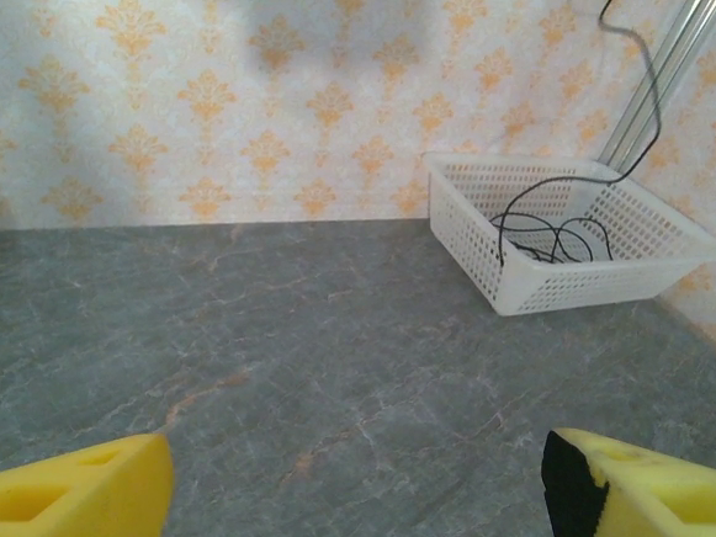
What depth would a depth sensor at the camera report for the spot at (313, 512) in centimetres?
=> 35.0
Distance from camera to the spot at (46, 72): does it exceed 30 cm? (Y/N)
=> Y
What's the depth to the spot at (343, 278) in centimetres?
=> 57.8
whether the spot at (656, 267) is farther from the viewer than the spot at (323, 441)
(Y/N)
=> Y
